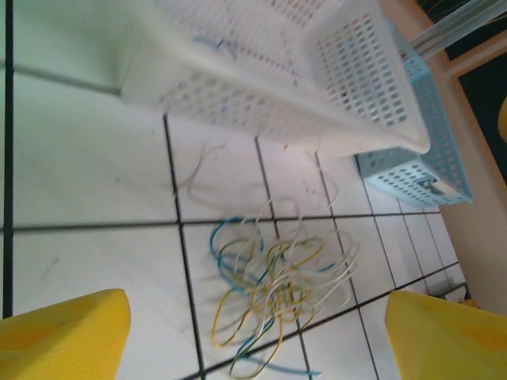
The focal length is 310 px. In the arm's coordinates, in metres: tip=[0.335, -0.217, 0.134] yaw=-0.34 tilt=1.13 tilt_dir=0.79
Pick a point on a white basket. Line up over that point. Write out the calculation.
White basket: pixel (306, 74)
Going straight down, the gripper lands at: (108, 330)
Offset right in the image ≈ 0.189 m
Offset up in the image ≈ 0.333 m
Image right, in the arm's axes = (cos(yaw), sin(yaw)) = (cos(-0.34), sin(-0.34)) = (0.943, -0.333)
Image up, in the arm's axes = (-sin(yaw), cos(yaw)) = (0.333, 0.943)
Move = offset right · image right + offset up · image up = 0.189 · (0.943, -0.333) + 0.333 · (0.333, 0.943) = (0.289, 0.251) m
Goal = tip + move = (0.335, -0.217) + (0.289, 0.251) = (0.624, 0.034) m
Length of the move = √(0.289² + 0.251²) = 0.383 m
Lined up to begin with (within 0.02 m)? 0.383 ≥ 0.02, so no
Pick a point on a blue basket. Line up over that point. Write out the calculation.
Blue basket: pixel (426, 180)
Going straight down, the gripper lands at: (108, 330)
Offset right in the image ≈ 0.356 m
Offset up in the image ≈ 0.204 m
Image right, in the arm's axes = (cos(yaw), sin(yaw)) = (cos(-0.34), sin(-0.34)) = (0.943, -0.333)
Image up, in the arm's axes = (-sin(yaw), cos(yaw)) = (0.333, 0.943)
Move = offset right · image right + offset up · image up = 0.356 · (0.943, -0.333) + 0.204 · (0.333, 0.943) = (0.404, 0.074) m
Goal = tip + move = (0.335, -0.217) + (0.404, 0.074) = (0.739, -0.143) m
Length of the move = √(0.404² + 0.074²) = 0.411 m
Lined up to begin with (within 0.02 m)? 0.411 ≥ 0.02, so no
